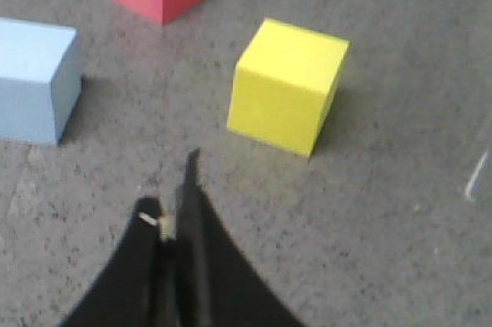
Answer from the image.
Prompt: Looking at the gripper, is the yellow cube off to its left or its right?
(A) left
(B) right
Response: B

